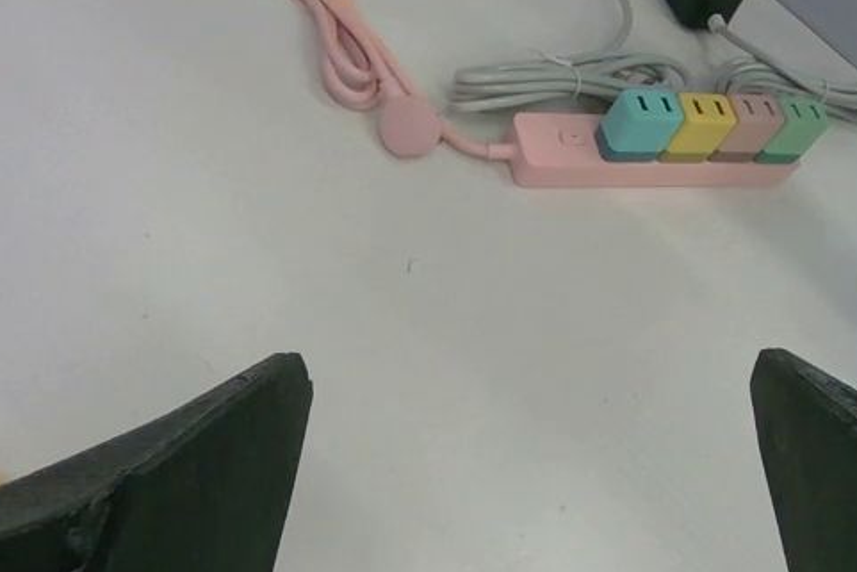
Is it true that the teal plug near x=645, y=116 is anywhere but the right half of the image?
no
To move the teal plug away from the middle of the image, do I slide it left or right?
right
